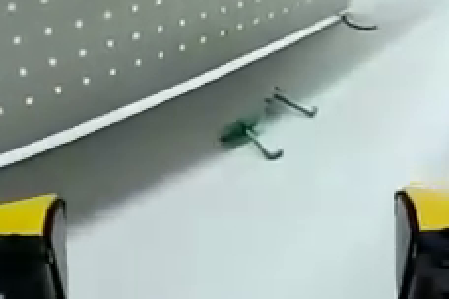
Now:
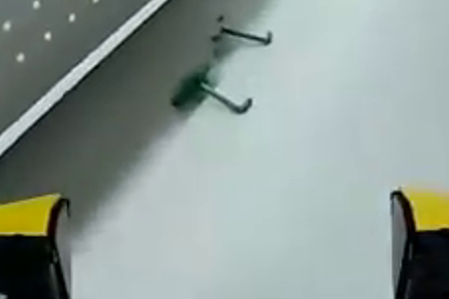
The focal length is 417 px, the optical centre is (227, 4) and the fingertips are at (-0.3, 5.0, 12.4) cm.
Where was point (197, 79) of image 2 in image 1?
[245, 126]
